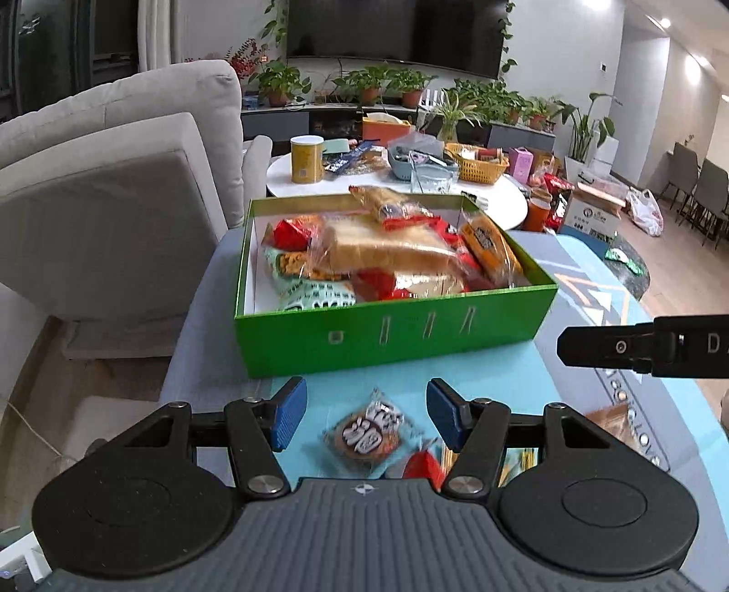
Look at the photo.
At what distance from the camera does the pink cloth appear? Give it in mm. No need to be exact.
I don't see a pink cloth.
In the actual world, the round cookie packet at (367, 437) is how far from the spot at (310, 179)? Give it in mm. No need to be exact.
Roughly 758 mm.
Can the camera see the green box right now? Answer yes or no.
Yes.
